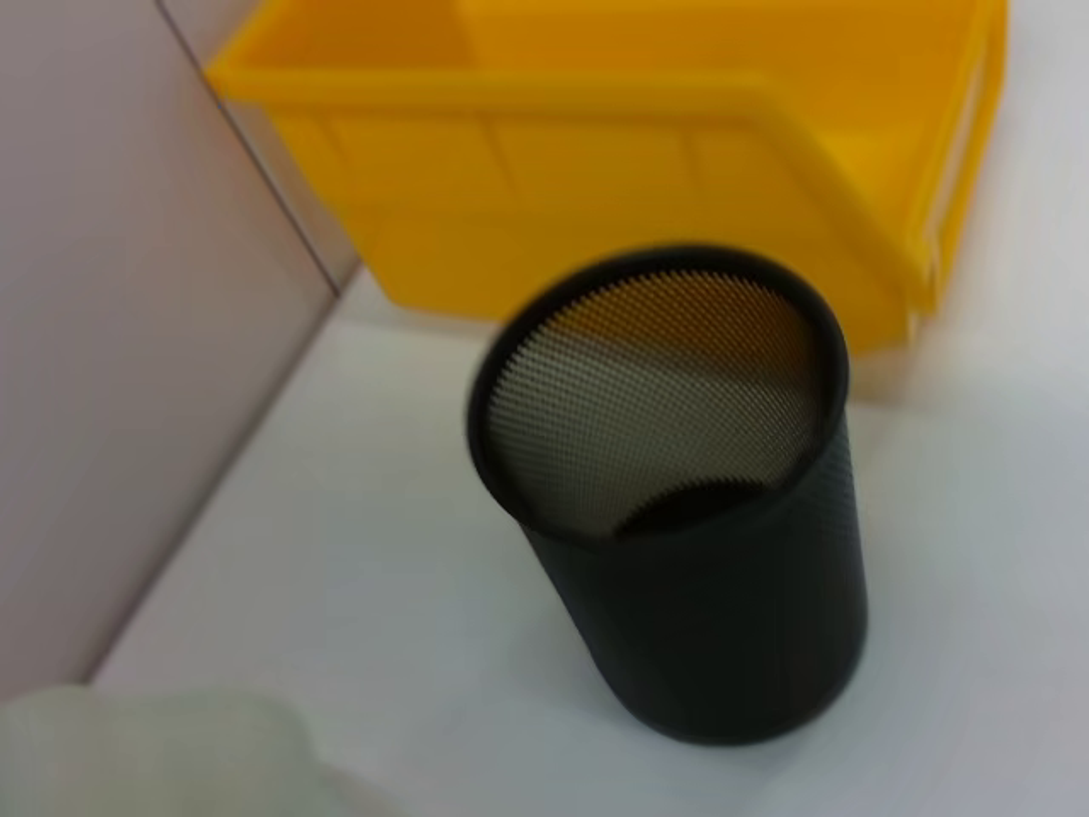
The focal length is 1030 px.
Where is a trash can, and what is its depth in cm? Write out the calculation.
Position in the image: (659, 424)
Edge pixels: (647, 253), (683, 738)
Size in pixels = √((683 - 647)² + (738 - 253)²) = 486 px
Actual size ≈ 12.6 cm
Depth = focal length · actual size / size in pixels = 1030 · 12.6 / 486 = 26.7 cm
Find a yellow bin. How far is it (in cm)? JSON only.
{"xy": [494, 145], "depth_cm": 30.4}
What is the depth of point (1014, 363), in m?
0.321
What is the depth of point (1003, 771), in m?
0.251
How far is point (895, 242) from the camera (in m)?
0.271
